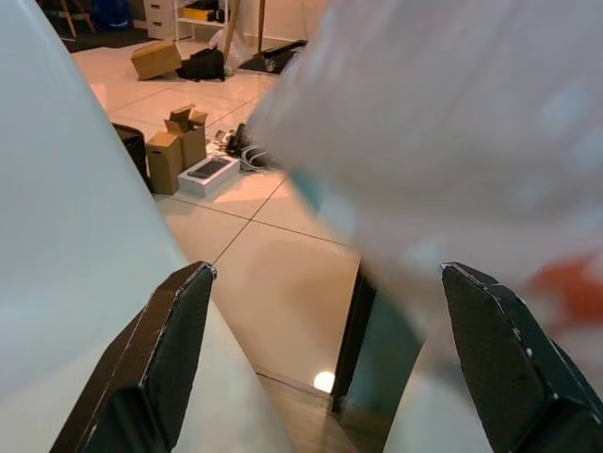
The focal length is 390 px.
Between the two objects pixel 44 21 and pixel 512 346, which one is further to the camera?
pixel 44 21

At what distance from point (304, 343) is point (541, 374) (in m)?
0.85

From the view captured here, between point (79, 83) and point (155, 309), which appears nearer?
point (155, 309)

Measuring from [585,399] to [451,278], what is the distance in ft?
0.15

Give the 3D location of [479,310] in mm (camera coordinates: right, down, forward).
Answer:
(41, 21, 91)

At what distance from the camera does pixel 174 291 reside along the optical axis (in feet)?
0.29

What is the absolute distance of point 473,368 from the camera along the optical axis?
0.294 ft

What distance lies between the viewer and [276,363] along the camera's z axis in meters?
0.84

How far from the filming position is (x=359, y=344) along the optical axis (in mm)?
686

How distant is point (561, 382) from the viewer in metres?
0.07

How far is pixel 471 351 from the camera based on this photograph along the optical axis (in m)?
0.09

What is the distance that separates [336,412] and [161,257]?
1.761 feet

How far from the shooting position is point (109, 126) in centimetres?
41.9

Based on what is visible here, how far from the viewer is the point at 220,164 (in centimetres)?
145.3

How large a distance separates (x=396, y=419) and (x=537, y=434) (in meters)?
0.29

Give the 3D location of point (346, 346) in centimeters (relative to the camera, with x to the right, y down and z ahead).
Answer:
(7.7, 22.6, 70.7)

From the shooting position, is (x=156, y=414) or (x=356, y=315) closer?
(x=156, y=414)

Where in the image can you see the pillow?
[452,141]
